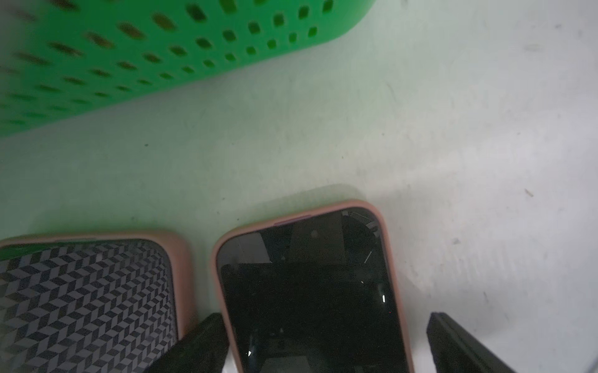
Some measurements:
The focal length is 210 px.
Operator: What's the z-distance of the spot at pixel [355, 174] from the camera in cm?
Robot: 10
Operator: What's the depth to the green perforated plastic basket located at [162, 48] in cm?
Robot: 6
Operator: what is distance of the pink case located at [310, 291] to the camera
Use cm.
Robot: 9
Operator: From the camera, how far is the spot at pixel [259, 162] in cm?
Robot: 9
Operator: camera to the spot at pixel [170, 351] longer than camera to the spot at pixel [549, 182]? Answer yes or no.
Robot: no
